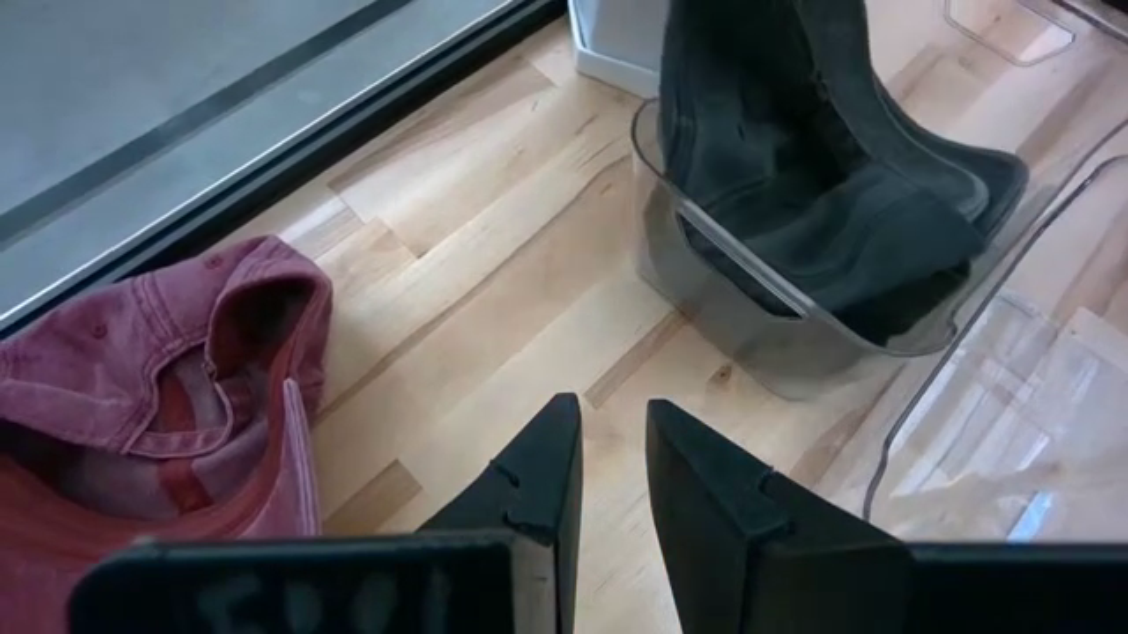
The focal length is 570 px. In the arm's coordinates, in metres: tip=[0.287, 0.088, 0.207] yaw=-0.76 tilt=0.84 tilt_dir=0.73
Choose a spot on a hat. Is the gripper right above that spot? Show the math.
Hat: at (829, 176)
Spot straight below the gripper: (558, 545)
Error right in the picture ~ 0.155 m
Error up in the picture ~ 0.196 m
Picture right, in the arm's axes = (cos(yaw), sin(yaw)) = (cos(-0.76), sin(-0.76)) = (0.725, -0.689)
Picture up, in the arm's axes = (-sin(yaw), cos(yaw)) = (0.689, 0.725)
Move = error right * picture right + error up * picture up = 0.155 * (0.725, -0.689) + 0.196 * (0.689, 0.725) = (0.247, 0.035) m
Goal = tip + move = (0.287, 0.088) + (0.247, 0.035) = (0.534, 0.123) m
Distance to move = sqrt(0.247**2 + 0.035**2) = 0.249 m
Lined up (within 0.02 m)? 0.249 >= 0.02, so no
